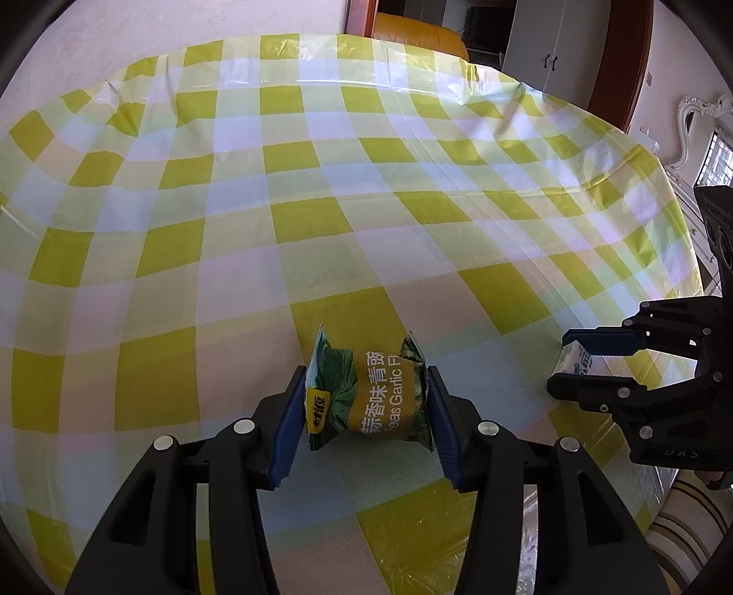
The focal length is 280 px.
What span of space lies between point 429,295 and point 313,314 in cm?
7.1

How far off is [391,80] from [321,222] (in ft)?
1.03

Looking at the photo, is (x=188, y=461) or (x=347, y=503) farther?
(x=347, y=503)

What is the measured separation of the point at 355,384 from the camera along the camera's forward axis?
107mm

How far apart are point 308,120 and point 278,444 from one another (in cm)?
34.6

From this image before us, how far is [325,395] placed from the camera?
104mm

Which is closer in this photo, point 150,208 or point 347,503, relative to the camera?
point 347,503

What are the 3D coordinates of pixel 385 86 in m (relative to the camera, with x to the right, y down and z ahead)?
(0.027, -0.330, 0.332)

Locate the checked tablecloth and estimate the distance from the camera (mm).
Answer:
[228,229], 191 mm

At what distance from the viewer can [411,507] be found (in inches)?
3.76

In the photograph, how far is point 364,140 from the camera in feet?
0.97

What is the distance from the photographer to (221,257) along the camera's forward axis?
0.567ft

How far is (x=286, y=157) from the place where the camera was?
26.1cm

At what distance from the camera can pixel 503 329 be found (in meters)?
0.16

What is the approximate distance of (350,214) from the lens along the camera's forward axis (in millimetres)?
218

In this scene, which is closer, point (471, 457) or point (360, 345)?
point (471, 457)

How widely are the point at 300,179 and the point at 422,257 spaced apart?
14.2 cm

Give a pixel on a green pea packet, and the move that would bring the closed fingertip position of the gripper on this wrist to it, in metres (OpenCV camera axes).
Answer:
(369, 396), offset (0.001, 0.000, -0.027)

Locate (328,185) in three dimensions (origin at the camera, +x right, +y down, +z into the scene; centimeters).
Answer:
(-3.7, -11.1, 24.3)
